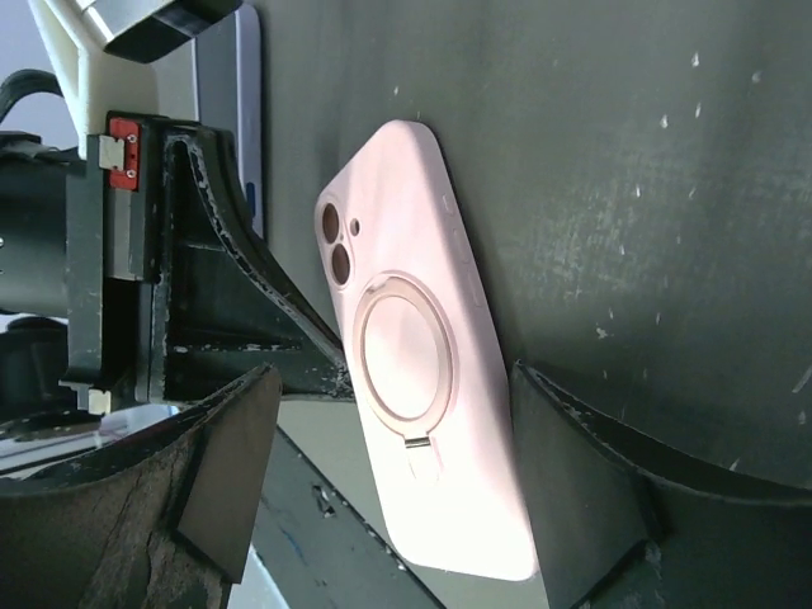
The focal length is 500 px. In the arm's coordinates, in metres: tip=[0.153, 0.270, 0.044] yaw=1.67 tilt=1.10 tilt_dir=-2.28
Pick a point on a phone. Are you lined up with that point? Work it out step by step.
Phone: at (415, 324)
Where the gripper would land if it went straight down: (438, 366)
Error right in the image ≈ -0.012 m
Error up in the image ≈ 0.012 m
Image right, in the arm's axes = (cos(yaw), sin(yaw)) = (cos(1.67), sin(1.67)) = (-0.099, 0.995)
Image up, in the arm's axes = (-sin(yaw), cos(yaw)) = (-0.995, -0.099)
Move = error right * image right + error up * image up = -0.012 * (-0.099, 0.995) + 0.012 * (-0.995, -0.099) = (-0.011, -0.013) m
Goal = tip + move = (0.153, 0.270) + (-0.011, -0.013) = (0.142, 0.257) m
Distance to move = sqrt((-0.011)^2 + (-0.013)^2) = 0.017 m
Lined up (within 0.02 m)? 0.017 < 0.02, so yes
